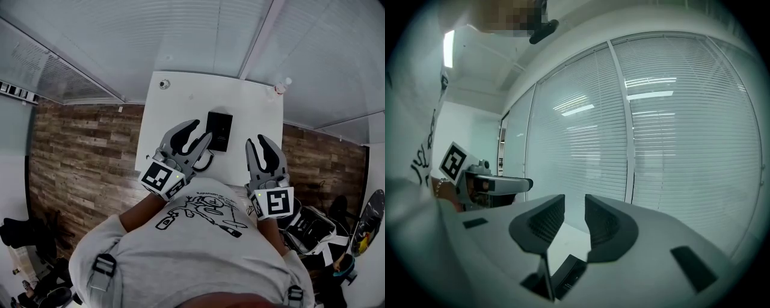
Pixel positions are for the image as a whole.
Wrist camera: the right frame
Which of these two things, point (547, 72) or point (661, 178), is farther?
point (547, 72)

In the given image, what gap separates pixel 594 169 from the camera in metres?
0.537

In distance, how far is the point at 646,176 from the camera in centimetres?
37.7

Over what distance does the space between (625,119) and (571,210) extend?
70.1cm

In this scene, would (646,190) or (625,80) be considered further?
(625,80)

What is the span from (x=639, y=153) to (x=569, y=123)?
51.1cm

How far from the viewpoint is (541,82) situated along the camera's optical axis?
41.28 inches

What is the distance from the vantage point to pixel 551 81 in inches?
35.58

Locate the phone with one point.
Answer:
(569, 273)

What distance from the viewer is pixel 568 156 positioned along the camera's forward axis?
65.2 cm

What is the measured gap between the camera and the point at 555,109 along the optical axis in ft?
2.578

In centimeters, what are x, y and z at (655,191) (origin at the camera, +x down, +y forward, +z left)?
(19.4, 34.3, -37.8)

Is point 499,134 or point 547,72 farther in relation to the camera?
point 499,134

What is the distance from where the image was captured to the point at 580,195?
1.869 ft

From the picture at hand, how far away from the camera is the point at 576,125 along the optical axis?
0.640m

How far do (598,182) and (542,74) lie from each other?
5.147 feet

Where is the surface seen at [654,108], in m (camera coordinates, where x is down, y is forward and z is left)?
(-0.233, 0.376, -0.410)

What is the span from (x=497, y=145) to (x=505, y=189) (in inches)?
115.28
